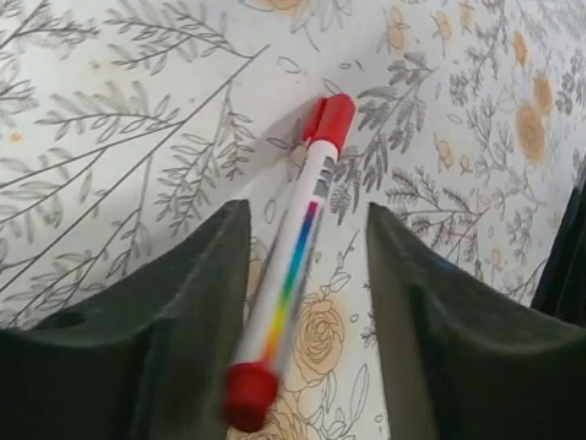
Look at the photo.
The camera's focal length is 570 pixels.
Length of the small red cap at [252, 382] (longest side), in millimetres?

12 millimetres

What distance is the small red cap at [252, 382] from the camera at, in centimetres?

10.0 centimetres

